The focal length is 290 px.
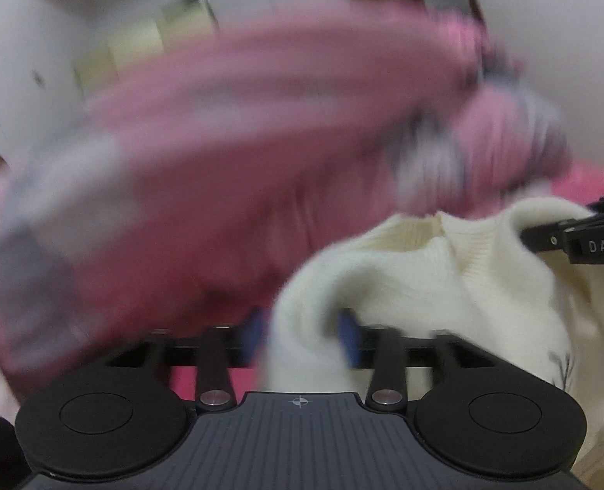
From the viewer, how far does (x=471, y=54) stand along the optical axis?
35.1 cm

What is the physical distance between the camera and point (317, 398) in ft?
0.217

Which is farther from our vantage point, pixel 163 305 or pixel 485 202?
pixel 485 202

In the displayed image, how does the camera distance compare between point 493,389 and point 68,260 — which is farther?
point 68,260

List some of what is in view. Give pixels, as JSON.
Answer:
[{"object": "cream sweater", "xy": [436, 277]}]

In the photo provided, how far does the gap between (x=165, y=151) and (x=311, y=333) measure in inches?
7.59

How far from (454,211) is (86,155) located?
45.1 centimetres

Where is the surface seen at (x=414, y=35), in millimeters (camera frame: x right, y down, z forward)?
(141, -263, 273)

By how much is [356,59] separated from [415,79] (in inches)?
4.07

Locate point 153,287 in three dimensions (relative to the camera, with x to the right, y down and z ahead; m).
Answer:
(-0.164, 0.048, 0.290)

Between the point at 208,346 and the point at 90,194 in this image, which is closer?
the point at 208,346

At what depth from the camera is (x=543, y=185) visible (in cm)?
40.5

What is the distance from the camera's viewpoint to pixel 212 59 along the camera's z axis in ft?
0.730

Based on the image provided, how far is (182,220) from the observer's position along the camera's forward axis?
0.257 meters

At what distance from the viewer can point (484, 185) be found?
368 mm

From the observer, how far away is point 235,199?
0.280 m

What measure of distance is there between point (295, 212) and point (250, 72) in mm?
166

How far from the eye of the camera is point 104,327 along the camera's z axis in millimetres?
268
